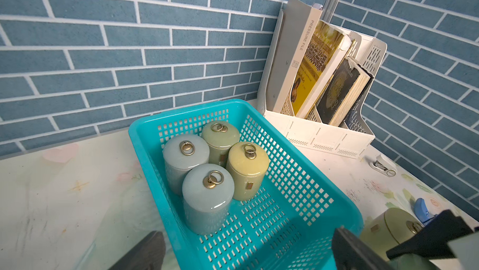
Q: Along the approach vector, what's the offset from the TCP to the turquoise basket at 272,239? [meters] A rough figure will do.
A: Roughly 0.15 meters
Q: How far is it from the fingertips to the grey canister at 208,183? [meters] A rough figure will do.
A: Roughly 0.19 meters
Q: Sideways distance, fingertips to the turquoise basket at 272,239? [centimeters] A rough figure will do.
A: 5 centimeters to the right
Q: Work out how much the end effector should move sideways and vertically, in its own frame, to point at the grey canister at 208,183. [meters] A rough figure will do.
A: 0.06 meters to the left / 0.10 meters down
